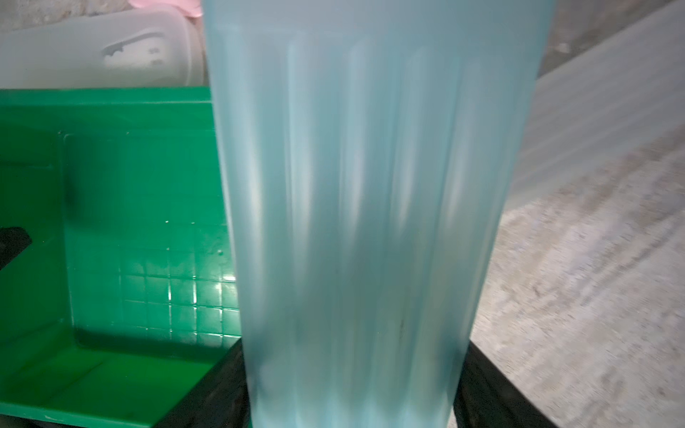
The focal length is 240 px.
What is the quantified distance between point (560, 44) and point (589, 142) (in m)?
0.076

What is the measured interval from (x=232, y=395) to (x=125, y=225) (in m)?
0.242

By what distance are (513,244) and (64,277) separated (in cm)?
43.2

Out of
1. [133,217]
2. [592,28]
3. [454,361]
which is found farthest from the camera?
[133,217]

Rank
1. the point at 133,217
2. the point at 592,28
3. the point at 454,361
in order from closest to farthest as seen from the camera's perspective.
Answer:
the point at 454,361 < the point at 592,28 < the point at 133,217

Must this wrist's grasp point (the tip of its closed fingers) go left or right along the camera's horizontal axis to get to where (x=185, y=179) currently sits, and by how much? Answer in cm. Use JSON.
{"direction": "left", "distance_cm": 14.7}

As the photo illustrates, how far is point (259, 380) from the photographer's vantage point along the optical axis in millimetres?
69

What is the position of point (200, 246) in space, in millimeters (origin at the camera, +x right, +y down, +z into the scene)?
(-136, 30, 227)

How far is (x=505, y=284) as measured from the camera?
20.7 cm

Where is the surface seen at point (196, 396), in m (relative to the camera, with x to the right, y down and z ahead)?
(-0.040, 0.047, 0.066)

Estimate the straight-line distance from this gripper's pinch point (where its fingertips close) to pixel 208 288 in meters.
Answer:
0.190

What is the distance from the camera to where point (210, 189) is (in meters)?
0.220

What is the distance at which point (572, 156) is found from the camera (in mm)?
193

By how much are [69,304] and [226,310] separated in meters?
0.172

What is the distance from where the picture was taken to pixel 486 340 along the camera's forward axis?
21.3 cm

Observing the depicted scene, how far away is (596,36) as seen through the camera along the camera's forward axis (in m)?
0.186

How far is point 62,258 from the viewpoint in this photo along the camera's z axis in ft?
0.792

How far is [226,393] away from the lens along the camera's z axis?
72 millimetres

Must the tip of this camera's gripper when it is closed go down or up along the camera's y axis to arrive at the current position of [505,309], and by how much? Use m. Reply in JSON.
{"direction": "down", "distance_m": 0.028}

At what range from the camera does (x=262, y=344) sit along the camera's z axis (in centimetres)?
6.6

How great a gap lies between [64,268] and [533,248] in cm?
44.7

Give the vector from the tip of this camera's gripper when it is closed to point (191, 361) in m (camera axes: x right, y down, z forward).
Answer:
(-0.154, 0.090, 0.146)

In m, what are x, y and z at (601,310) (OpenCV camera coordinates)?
(0.218, 0.077, 0.202)

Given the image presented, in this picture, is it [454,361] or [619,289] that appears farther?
[619,289]

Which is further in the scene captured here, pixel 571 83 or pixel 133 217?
pixel 133 217

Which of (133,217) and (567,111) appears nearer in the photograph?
(567,111)

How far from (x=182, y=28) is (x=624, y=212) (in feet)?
1.316
